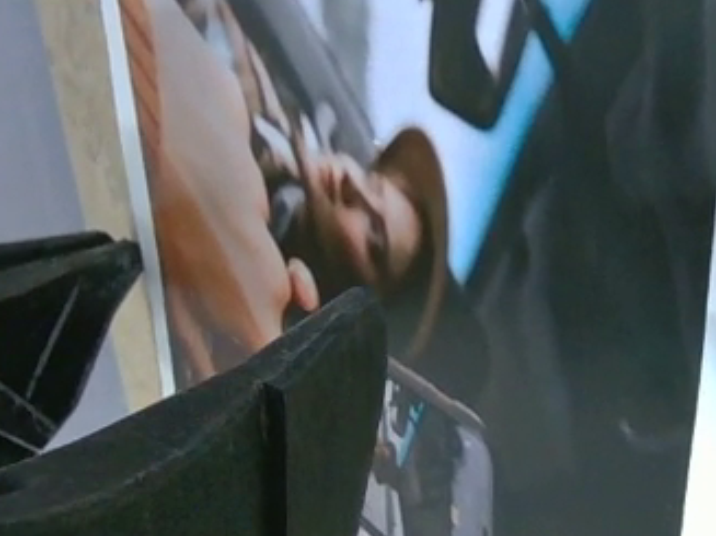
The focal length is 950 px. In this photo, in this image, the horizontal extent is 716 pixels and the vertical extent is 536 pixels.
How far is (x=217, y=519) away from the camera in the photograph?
9.1cm

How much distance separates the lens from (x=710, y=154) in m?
0.139

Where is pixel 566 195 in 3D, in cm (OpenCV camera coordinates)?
(3.8, -1.3, 17.2)

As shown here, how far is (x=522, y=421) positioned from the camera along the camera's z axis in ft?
0.676

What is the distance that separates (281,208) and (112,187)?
0.147 meters

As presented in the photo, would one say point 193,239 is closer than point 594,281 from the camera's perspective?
No

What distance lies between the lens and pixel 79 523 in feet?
0.231

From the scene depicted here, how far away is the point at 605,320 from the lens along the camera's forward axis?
0.173 metres

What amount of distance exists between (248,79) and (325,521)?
172 millimetres

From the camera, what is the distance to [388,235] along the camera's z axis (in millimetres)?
231

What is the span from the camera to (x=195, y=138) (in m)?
0.316

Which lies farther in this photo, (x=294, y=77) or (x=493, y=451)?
(x=294, y=77)

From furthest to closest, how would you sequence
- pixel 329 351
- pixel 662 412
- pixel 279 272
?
1. pixel 279 272
2. pixel 662 412
3. pixel 329 351

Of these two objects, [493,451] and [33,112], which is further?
[33,112]

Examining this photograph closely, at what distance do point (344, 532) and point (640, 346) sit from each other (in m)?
0.065

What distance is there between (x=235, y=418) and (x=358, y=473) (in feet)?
0.143

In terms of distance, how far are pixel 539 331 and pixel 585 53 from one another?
6.0 centimetres

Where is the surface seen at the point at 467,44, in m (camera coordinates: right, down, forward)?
(0.021, -0.043, 0.184)

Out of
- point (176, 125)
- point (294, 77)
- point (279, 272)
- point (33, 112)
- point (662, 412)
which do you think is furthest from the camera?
point (33, 112)

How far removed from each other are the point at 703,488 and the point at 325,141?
12.8 cm

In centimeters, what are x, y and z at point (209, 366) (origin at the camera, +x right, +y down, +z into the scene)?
(-5.0, 3.5, 36.6)

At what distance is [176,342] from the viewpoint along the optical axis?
1.283ft

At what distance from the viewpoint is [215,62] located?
0.938 ft
